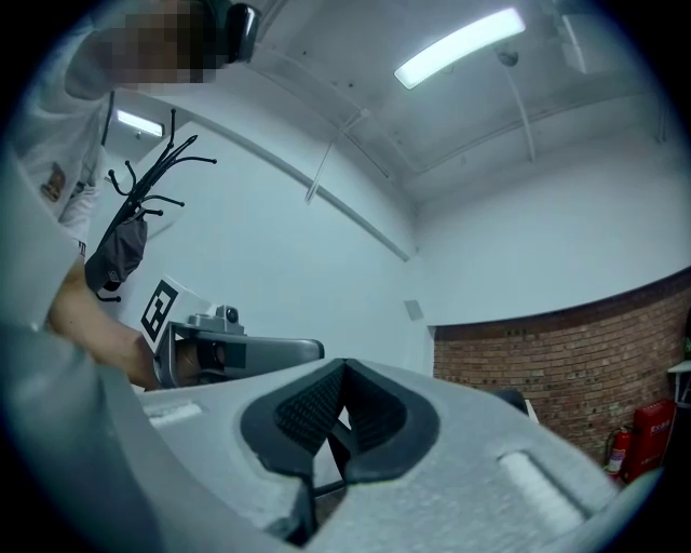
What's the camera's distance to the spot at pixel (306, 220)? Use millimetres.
approximately 1115 mm
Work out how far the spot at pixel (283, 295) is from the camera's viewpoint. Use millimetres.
approximately 905 mm
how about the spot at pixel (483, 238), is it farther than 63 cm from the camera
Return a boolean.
true
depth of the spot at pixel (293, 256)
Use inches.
approximately 39.3 in
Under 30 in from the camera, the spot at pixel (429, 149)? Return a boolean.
false
